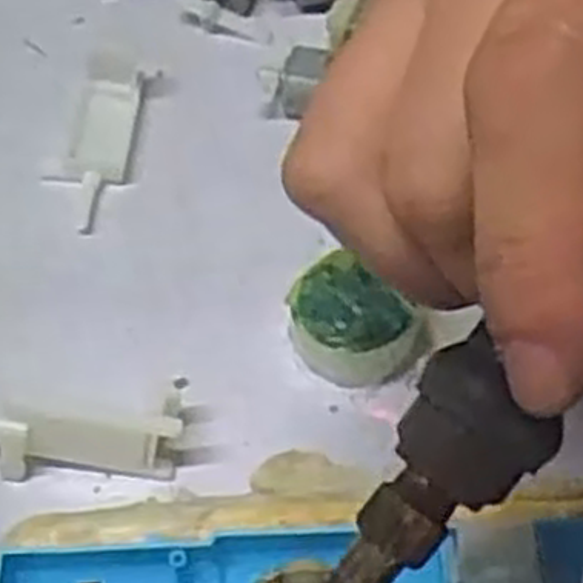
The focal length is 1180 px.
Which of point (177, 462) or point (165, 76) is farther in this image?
point (165, 76)

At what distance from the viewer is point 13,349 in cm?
30.9

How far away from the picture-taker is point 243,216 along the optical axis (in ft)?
1.112

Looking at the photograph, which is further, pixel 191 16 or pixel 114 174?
pixel 191 16

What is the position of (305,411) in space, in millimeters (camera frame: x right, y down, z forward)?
(4, 31, 302)

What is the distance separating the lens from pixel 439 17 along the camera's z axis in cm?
19.0

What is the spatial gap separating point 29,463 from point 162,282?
65mm

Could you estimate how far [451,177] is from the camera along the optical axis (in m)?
0.175

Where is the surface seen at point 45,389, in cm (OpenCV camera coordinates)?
(-6.3, 2.5, 30.2)

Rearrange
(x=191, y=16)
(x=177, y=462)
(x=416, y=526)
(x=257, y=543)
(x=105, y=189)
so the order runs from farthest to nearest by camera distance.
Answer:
1. (x=191, y=16)
2. (x=105, y=189)
3. (x=177, y=462)
4. (x=257, y=543)
5. (x=416, y=526)

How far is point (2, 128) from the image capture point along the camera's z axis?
355 mm

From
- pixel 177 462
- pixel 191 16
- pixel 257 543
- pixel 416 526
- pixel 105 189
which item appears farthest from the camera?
pixel 191 16

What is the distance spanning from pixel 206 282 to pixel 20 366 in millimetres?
55

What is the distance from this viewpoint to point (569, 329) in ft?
0.516

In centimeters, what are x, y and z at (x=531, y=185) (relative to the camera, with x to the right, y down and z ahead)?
(3.1, -1.3, 15.5)

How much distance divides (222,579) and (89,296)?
112mm

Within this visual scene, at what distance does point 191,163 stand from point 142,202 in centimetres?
2.1

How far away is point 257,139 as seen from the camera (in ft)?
1.177

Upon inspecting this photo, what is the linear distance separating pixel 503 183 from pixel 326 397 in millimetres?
155

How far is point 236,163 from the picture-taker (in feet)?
1.159

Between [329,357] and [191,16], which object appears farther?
[191,16]

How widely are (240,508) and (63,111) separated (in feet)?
0.531

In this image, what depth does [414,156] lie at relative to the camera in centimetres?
17.6
